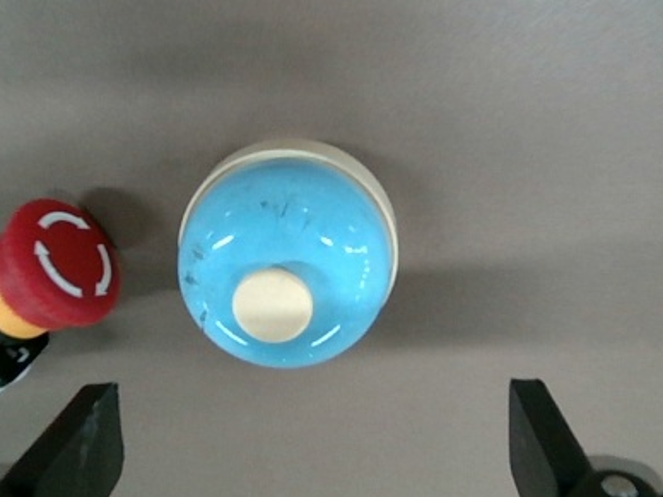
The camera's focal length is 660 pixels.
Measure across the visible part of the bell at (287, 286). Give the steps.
Real span ~ 6.3 cm
Edge pixels: (287, 140), (287, 366)
Span in the image = 366 - 140 = 226 px
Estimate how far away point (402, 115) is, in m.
0.195
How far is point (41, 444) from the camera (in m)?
0.121
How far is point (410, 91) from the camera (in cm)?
19.3
